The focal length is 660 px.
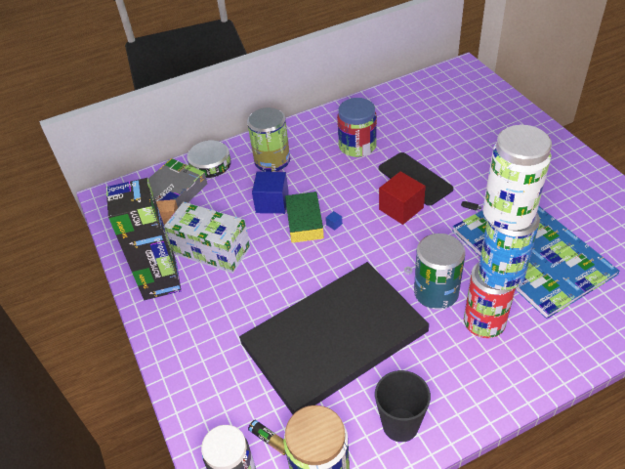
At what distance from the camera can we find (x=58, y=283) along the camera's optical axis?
239.8 centimetres

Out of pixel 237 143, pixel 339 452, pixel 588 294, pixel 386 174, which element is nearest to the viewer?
pixel 339 452

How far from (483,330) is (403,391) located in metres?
0.174

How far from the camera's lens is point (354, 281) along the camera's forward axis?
3.583ft

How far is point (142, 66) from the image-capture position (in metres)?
2.490

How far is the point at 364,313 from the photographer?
1.048 metres

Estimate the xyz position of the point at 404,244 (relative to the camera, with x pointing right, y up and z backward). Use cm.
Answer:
(16.4, -1.8, -117.0)

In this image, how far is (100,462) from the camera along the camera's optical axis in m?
1.857

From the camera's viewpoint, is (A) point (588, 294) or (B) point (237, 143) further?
(B) point (237, 143)

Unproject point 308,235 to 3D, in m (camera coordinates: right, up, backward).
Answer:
(-0.008, -0.003, -1.180)

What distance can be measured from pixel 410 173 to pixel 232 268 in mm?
398

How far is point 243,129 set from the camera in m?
1.480

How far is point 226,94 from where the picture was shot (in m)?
1.397

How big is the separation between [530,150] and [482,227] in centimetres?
41.6

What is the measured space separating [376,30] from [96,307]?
4.675 ft

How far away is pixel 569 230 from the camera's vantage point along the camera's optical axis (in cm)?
116.7

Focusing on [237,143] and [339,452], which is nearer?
[339,452]
